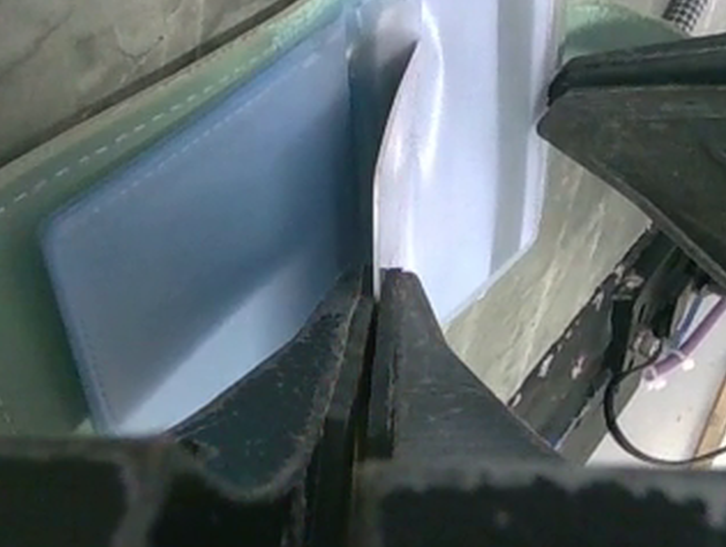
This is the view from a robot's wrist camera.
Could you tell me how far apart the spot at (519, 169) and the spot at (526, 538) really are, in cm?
18.8 cm.
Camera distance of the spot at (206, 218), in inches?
5.4 in.
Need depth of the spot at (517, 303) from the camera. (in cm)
28.5 cm.
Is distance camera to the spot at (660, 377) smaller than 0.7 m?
Yep.
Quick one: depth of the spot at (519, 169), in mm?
215 mm.
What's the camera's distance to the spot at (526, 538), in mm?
33 mm.
